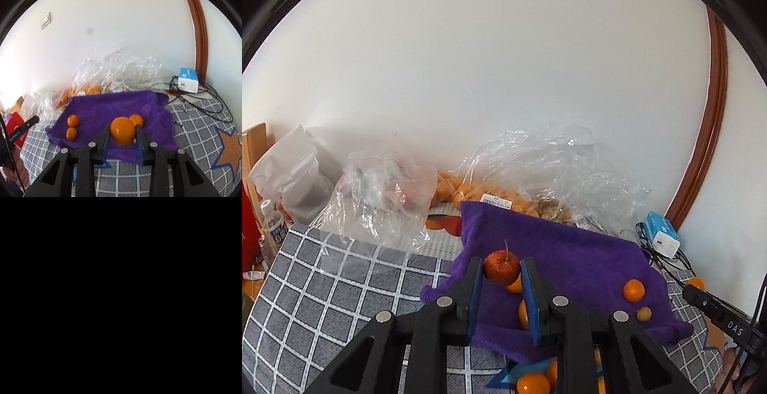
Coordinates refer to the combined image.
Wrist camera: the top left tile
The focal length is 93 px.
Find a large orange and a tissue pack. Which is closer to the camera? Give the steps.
Large orange: at (123, 130), depth ≈ 10.1 cm
Tissue pack: at (188, 79), depth ≈ 28.2 cm
Depths: 10.1 < 28.2
Closer: large orange
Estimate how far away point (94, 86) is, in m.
0.409
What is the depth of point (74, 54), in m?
0.381
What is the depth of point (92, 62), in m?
0.319
